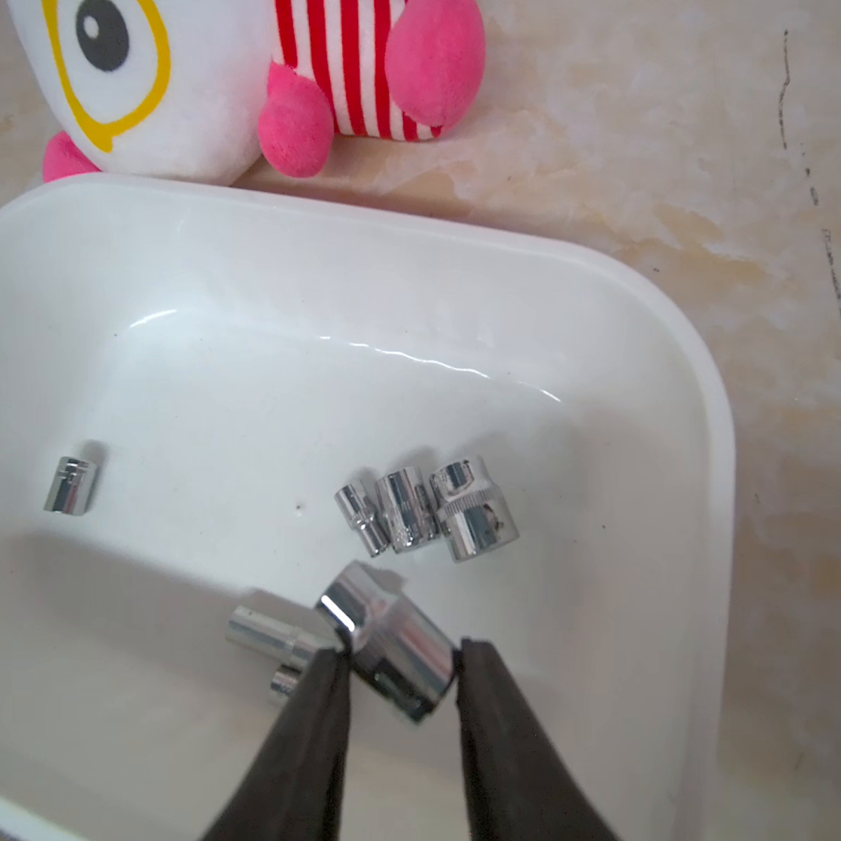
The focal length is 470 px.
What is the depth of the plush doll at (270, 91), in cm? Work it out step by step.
Actual size ≈ 17.8 cm
Opposite edges: (43, 91), (476, 91)
Size in the image = 476 - 43 = 433 px
Distance from the camera = focal length × actual size / size in the image = 470 × 17.8 / 433 = 19.3 cm
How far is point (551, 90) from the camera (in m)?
0.235
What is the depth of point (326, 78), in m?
0.194
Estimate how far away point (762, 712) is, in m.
0.151
